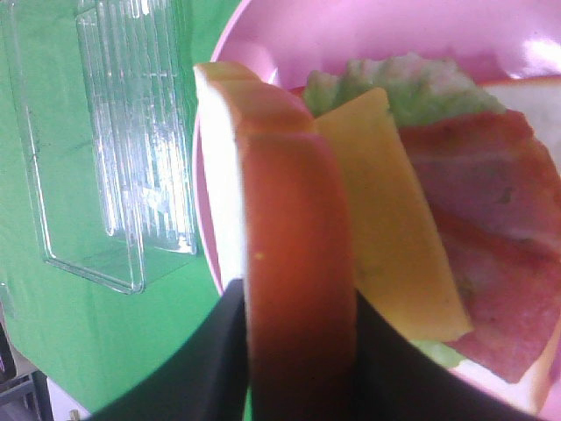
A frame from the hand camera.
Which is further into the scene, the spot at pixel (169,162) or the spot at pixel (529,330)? the spot at pixel (169,162)
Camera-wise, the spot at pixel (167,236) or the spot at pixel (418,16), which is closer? the spot at pixel (418,16)
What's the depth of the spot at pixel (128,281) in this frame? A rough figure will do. about 26 centimeters
